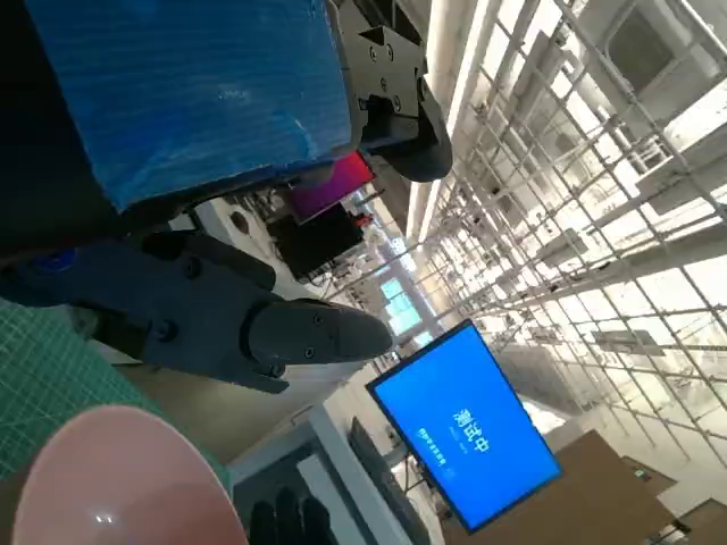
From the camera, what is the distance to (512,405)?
4.029 feet

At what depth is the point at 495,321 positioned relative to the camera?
5.954m

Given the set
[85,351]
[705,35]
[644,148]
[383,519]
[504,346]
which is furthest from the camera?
[504,346]

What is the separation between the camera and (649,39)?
95.34 inches

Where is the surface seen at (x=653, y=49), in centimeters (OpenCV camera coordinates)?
(160.6, -124.5, 242.8)

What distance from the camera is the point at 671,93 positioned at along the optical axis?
2.480 metres

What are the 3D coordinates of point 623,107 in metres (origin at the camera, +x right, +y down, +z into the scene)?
(1.684, -1.085, 2.846)

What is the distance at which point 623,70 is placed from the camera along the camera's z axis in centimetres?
268.9

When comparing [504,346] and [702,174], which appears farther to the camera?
[504,346]

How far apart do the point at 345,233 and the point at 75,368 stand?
5.267 feet

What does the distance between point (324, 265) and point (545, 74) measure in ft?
8.344

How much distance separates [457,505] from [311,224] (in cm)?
124.1

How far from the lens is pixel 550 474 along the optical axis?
1.255 metres

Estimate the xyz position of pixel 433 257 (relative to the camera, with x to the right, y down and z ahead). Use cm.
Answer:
(91.7, -23.4, 574.1)

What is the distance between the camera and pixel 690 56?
89.40 inches

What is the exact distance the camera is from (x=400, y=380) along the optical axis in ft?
3.919

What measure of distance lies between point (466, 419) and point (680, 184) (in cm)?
255.6

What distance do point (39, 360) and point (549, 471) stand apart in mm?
1284

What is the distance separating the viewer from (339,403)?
50.44 inches

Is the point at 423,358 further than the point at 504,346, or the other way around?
the point at 504,346

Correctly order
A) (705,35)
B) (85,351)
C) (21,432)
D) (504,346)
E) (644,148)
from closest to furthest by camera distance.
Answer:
(21,432) < (85,351) < (705,35) < (644,148) < (504,346)

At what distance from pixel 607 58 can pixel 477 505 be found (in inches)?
107.29
